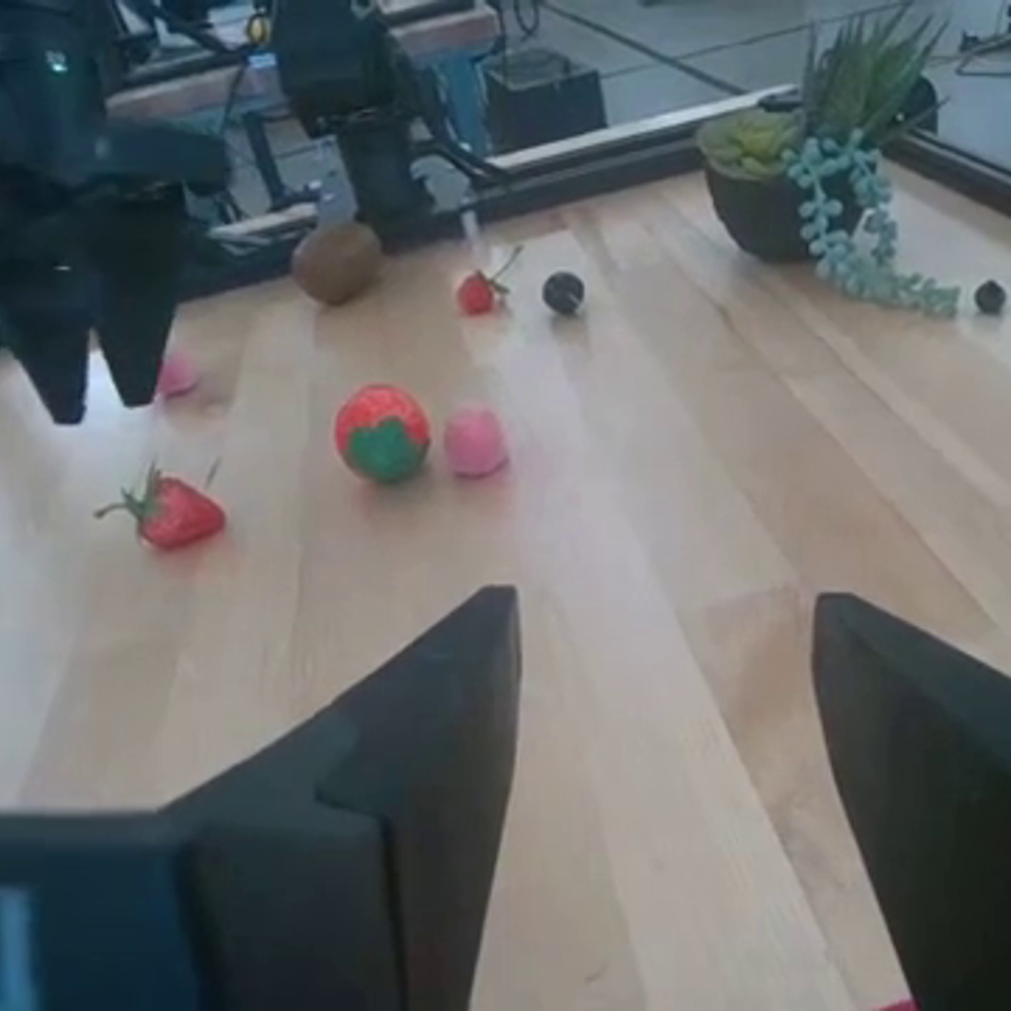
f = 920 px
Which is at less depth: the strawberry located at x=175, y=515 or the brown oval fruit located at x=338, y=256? The strawberry
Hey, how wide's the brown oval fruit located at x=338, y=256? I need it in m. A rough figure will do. Around 0.06 metres
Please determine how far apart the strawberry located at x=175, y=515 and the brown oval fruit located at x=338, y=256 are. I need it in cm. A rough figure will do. Around 27 centimetres
